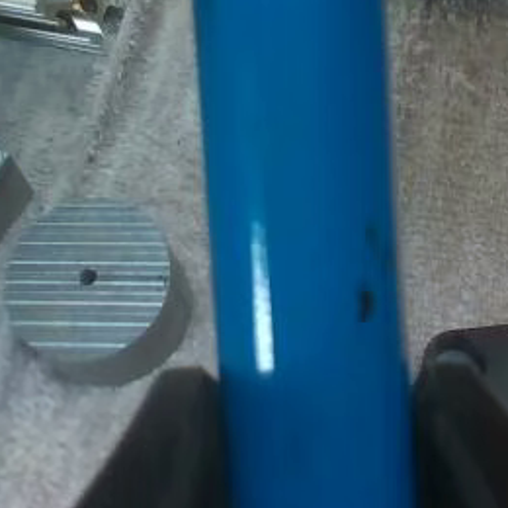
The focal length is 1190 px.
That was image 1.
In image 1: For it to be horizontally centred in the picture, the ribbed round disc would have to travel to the right.
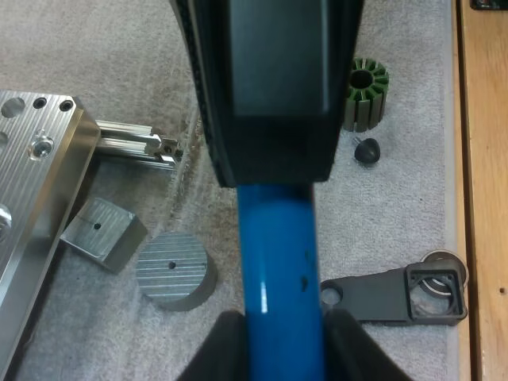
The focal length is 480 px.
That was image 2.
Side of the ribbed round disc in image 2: left.
